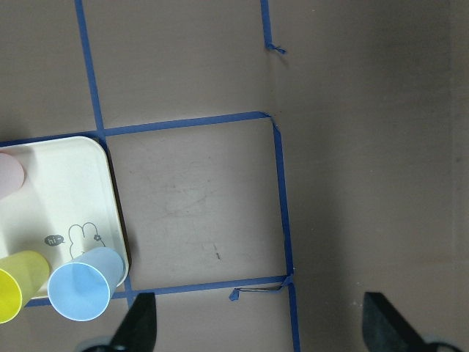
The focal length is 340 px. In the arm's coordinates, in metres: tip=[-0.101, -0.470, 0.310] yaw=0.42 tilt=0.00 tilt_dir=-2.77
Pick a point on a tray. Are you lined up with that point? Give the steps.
Tray: at (62, 214)
Going straight down, the gripper lands at: (248, 192)
Offset right in the image ≈ -0.265 m
Offset up in the image ≈ -0.025 m
Image right, in the arm's axes = (cos(yaw), sin(yaw)) = (cos(0.42), sin(0.42)) = (0.913, 0.408)
Image up, in the arm's axes = (-sin(yaw), cos(yaw)) = (-0.408, 0.913)
Move = offset right * image right + offset up * image up = -0.265 * (0.913, 0.408) + (-0.025) * (-0.408, 0.913) = (-0.232, -0.131) m
New position = tip + move = (-0.101, -0.470) + (-0.232, -0.131) = (-0.333, -0.601) m
Length of the move = sqrt((-0.232)^2 + (-0.131)^2) = 0.266 m
Lined up (within 0.02 m)? 0.266 >= 0.02, so no
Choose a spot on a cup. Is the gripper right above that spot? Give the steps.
Cup: at (82, 285)
Going straight down, the gripper lands at: (248, 192)
Offset right in the image ≈ -0.232 m
Offset up in the image ≈ -0.121 m
Image right, in the arm's axes = (cos(yaw), sin(yaw)) = (cos(0.42), sin(0.42)) = (0.913, 0.408)
Image up, in the arm's axes = (-sin(yaw), cos(yaw)) = (-0.408, 0.913)
Move = offset right * image right + offset up * image up = -0.232 * (0.913, 0.408) + (-0.121) * (-0.408, 0.913) = (-0.162, -0.205) m
New position = tip + move = (-0.101, -0.470) + (-0.162, -0.205) = (-0.263, -0.675) m
Length of the move = sqrt((-0.162)^2 + (-0.205)^2) = 0.261 m
Lined up (within 0.02 m)? 0.261 >= 0.02, so no
